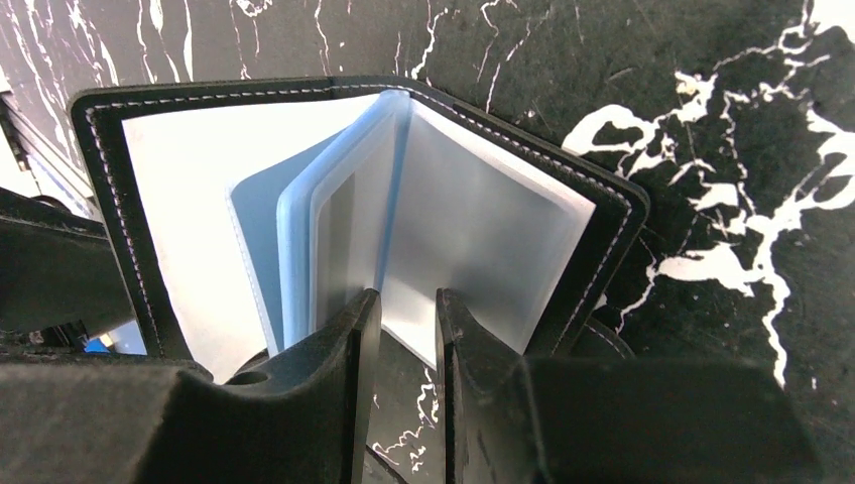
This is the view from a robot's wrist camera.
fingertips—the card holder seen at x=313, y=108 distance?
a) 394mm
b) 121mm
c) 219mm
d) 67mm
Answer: d)
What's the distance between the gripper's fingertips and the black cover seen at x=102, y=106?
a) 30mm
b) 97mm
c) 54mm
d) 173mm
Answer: b)
